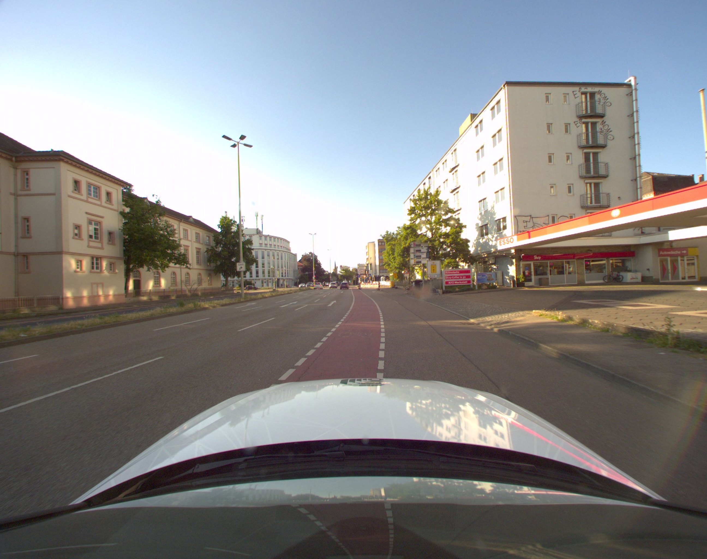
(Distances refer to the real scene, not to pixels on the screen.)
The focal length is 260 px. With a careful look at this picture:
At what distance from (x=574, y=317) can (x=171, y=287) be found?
49.3 m

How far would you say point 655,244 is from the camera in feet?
76.8

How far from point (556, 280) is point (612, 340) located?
72.8ft

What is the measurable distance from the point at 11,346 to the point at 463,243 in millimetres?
26279

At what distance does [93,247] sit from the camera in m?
25.1

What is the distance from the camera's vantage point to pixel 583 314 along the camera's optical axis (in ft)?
29.5

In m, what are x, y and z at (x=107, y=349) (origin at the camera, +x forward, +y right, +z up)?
(6.38, -6.06, -1.70)

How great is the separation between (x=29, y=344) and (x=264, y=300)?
17.2m

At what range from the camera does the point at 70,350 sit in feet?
21.6

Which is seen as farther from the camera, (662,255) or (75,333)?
(662,255)

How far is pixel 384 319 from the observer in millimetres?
10463

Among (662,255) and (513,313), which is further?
(662,255)

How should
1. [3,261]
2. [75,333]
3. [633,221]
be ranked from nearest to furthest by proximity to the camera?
[75,333] < [633,221] < [3,261]

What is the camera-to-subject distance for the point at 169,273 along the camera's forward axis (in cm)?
4125

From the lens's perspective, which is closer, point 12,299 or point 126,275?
point 12,299

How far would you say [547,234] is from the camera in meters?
18.0

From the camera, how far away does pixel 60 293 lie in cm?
2231

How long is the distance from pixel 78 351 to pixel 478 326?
10.9 m

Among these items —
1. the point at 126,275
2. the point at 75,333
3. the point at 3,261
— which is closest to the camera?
the point at 75,333

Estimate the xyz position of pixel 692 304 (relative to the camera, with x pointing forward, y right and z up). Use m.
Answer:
(9.54, 12.03, -0.95)

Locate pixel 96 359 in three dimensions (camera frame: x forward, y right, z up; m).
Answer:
(5.63, -5.57, -1.71)

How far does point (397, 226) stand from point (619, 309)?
113 feet

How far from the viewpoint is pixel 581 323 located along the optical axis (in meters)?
7.17
